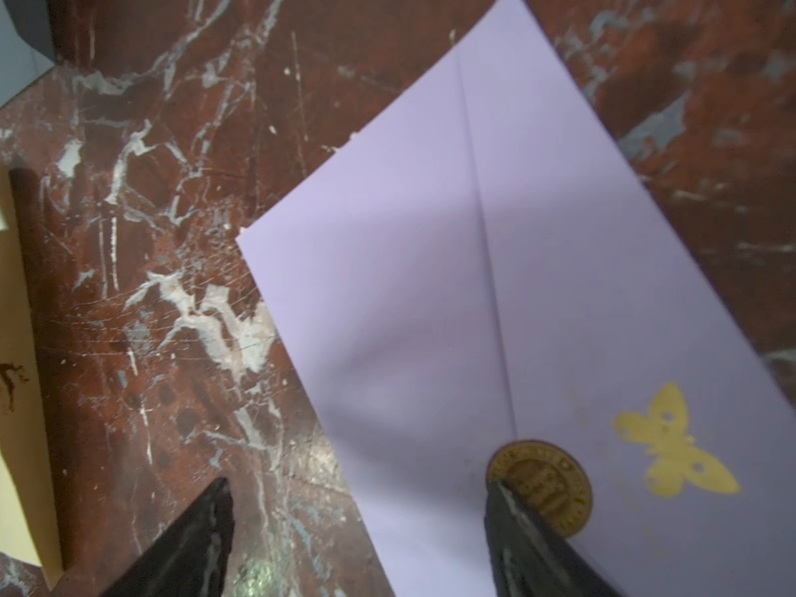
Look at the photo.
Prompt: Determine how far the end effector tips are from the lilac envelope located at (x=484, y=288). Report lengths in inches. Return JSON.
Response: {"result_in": 2.5}

